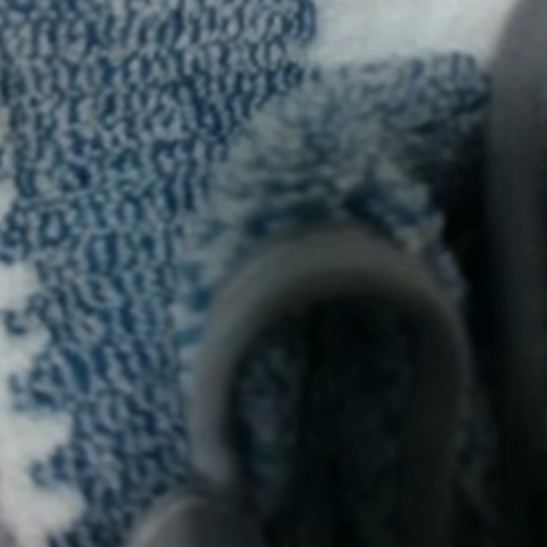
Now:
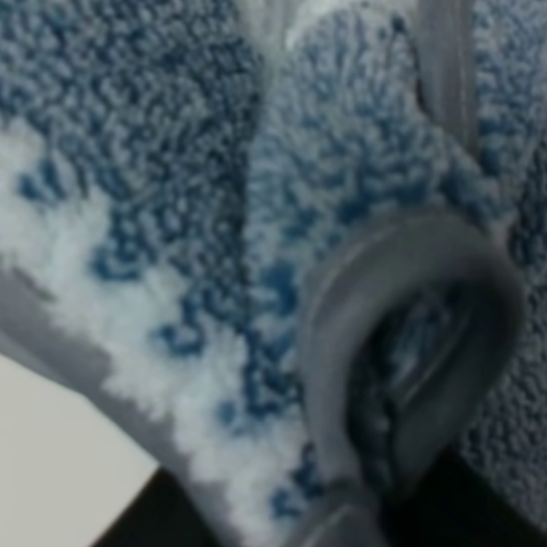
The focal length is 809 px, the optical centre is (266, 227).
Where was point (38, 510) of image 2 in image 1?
out of view
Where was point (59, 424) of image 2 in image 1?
out of view
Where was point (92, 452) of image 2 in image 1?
out of view
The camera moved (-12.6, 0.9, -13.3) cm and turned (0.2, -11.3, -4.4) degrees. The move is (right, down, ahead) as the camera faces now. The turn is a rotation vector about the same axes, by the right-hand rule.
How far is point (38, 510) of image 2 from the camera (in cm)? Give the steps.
In image 1: out of view, so can't triangulate
Depth ≈ 22.8 cm
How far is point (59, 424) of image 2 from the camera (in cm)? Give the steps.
In image 1: out of view, so can't triangulate
Depth ≈ 22.6 cm
